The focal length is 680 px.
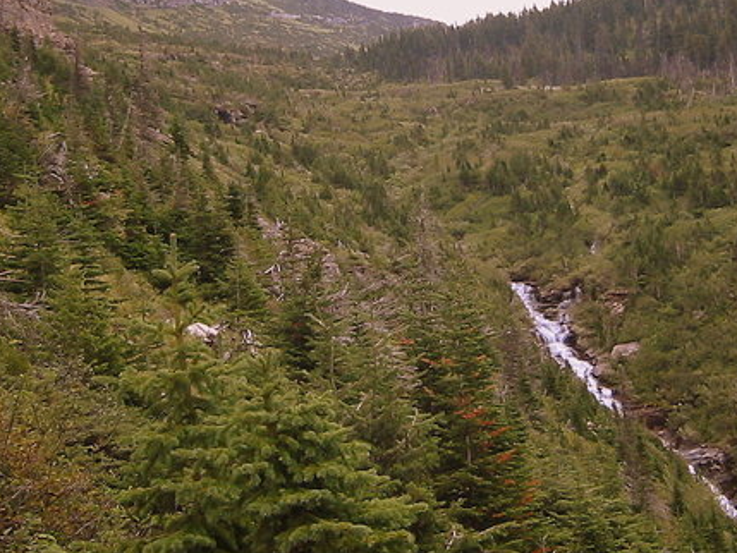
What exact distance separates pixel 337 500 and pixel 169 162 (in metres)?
37.4

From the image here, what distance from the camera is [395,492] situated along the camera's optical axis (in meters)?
12.6

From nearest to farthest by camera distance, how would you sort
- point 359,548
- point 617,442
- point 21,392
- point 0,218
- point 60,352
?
point 359,548, point 21,392, point 60,352, point 0,218, point 617,442

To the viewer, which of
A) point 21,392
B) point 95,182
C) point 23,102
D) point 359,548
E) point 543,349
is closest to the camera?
point 359,548

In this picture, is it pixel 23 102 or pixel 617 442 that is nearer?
pixel 23 102

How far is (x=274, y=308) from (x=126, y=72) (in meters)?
56.8

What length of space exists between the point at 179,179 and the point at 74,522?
28605 mm

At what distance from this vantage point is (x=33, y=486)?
983cm

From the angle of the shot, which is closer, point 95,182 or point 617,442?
point 95,182

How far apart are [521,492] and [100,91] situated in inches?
1930

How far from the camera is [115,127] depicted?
159 feet

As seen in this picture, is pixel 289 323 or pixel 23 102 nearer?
pixel 289 323

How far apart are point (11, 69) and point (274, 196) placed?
847 inches

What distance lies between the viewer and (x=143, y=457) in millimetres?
7341

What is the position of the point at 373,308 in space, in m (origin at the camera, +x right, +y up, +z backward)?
(0.36, -1.41, -32.62)

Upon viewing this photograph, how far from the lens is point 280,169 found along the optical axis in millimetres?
76056

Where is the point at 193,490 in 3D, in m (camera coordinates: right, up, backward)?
(-1.55, -1.91, -6.69)

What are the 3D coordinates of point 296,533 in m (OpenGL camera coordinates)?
(-0.60, -2.25, -6.47)

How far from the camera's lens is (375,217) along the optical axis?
73091mm

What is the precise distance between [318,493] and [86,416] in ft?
26.4

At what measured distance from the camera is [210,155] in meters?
60.0

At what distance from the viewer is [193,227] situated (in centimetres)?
3116

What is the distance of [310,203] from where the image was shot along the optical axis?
62.0m
